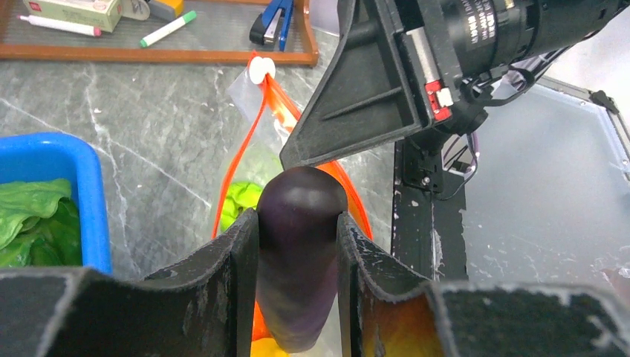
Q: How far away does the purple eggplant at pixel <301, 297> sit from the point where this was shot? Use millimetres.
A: 158 millimetres, roughly.
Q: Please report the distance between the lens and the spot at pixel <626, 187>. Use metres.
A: Around 0.633 metres.
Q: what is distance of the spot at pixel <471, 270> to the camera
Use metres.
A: Roughly 0.455 metres from the viewpoint.
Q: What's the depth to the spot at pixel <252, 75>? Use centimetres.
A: Maybe 19.8 centimetres.
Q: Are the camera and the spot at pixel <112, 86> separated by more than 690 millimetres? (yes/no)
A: no
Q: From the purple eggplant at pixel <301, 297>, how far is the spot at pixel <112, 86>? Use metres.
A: approx 0.481 metres
